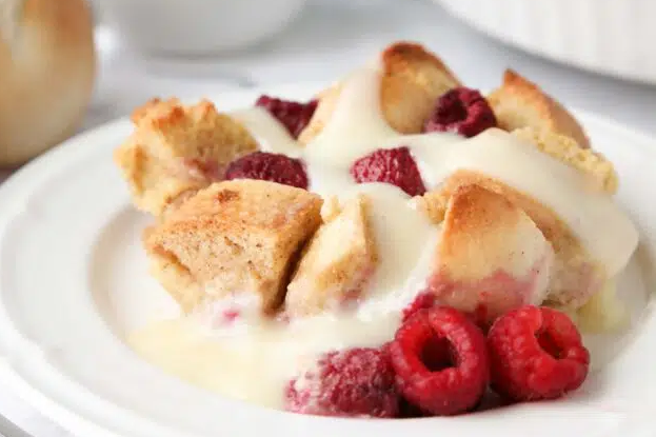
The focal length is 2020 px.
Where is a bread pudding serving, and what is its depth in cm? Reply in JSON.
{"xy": [377, 242], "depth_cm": 43.3}
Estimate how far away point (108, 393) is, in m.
0.416
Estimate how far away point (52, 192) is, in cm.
49.5
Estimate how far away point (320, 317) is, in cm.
43.1
